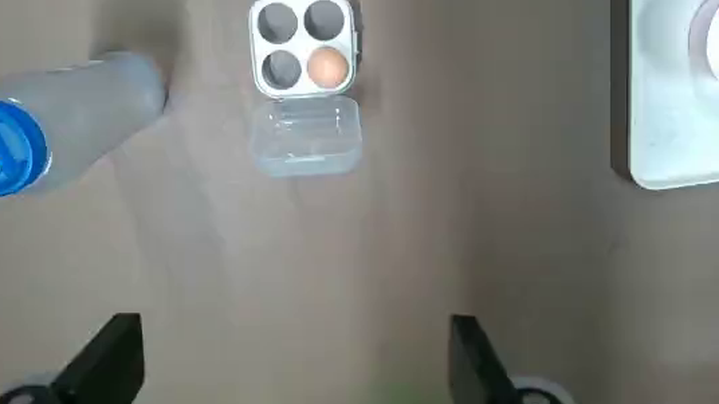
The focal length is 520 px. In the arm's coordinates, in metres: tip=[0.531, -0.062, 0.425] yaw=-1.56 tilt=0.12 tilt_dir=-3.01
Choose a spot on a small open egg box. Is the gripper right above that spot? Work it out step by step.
Small open egg box: at (305, 53)
Going straight down, the gripper lands at: (319, 111)
Gap right in the image ≈ -0.014 m
Gap up in the image ≈ 0.058 m
Image right, in the arm's axes = (cos(yaw), sin(yaw)) = (cos(-1.56), sin(-1.56)) = (0.011, -1.000)
Image up, in the arm's axes = (-sin(yaw), cos(yaw)) = (1.000, 0.011)
Move = gap right × image right + gap up × image up = -0.014 × (0.011, -1.000) + 0.058 × (1.000, 0.011) = (0.058, 0.015) m
Goal = tip + move = (0.531, -0.062) + (0.058, 0.015) = (0.589, -0.047) m
Length of the move = √(0.058² + 0.015²) = 0.060 m
Lined up (within 0.02 m)? 0.060 ≥ 0.02, so no
